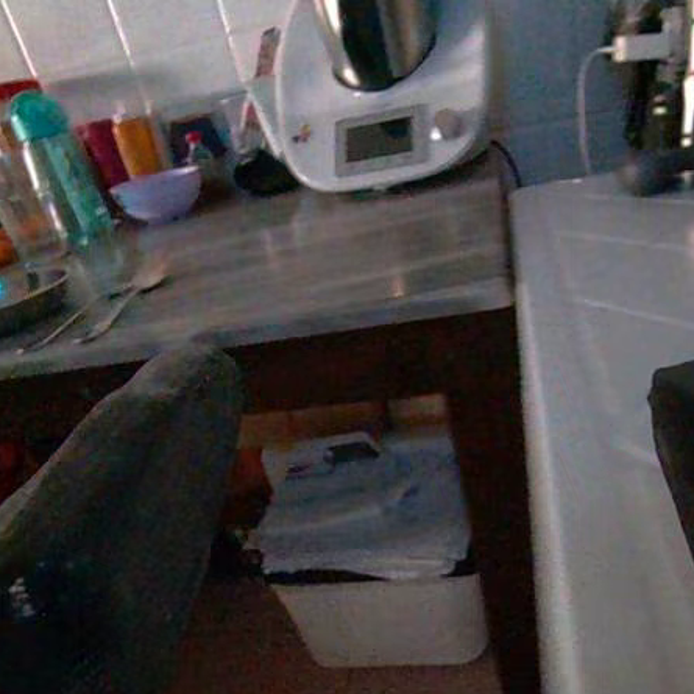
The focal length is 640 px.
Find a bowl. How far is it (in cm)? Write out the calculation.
Position in the image: (155, 198)
Endpoints: (122, 207), (200, 187)
Size in pixels = √((200 - 122)² + (207 - 187)²) = 81 px
Physical size ≈ 12.0 cm
Depth = focal length × physical size / size in pixels = 640 × 12.0 / 81 = 94.8 cm
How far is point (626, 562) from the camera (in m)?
0.20
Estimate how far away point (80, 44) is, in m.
1.07
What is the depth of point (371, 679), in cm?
101.7
